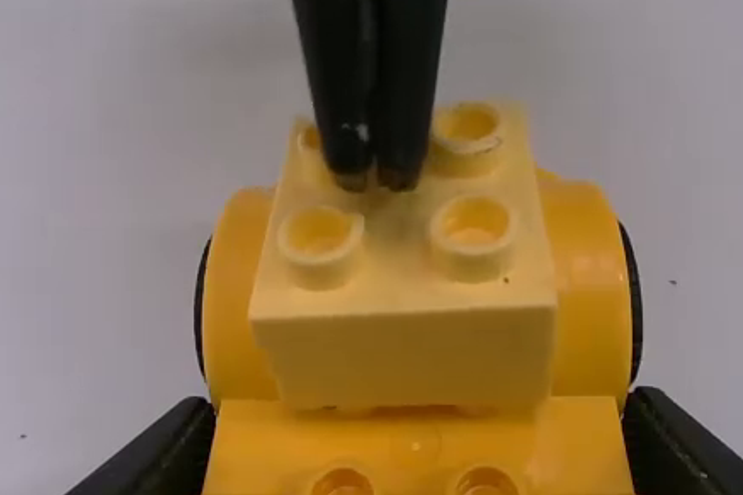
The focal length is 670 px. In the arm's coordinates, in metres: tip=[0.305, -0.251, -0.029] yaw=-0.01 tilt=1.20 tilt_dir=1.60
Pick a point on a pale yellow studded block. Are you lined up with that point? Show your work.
Pale yellow studded block: at (410, 347)
Spot straight below the gripper: (419, 432)
Offset right in the image ~ 0.002 m
Offset up in the image ~ -0.003 m
Image right, in the arm's axes = (cos(yaw), sin(yaw)) = (cos(-0.01), sin(-0.01)) = (1.000, -0.010)
Image up, in the arm's axes = (-sin(yaw), cos(yaw)) = (0.010, 1.000)
Move = offset right * image right + offset up * image up = 0.002 * (1.000, -0.010) + (-0.003) * (0.010, 1.000) = (0.002, -0.003) m
Target = tip + move = (0.305, -0.251) + (0.002, -0.003) = (0.307, -0.254) m
Distance to move = sqrt(0.002**2 + (-0.003)**2) = 0.004 m
Lined up (within 0.02 m)? 0.004 < 0.02, so yes
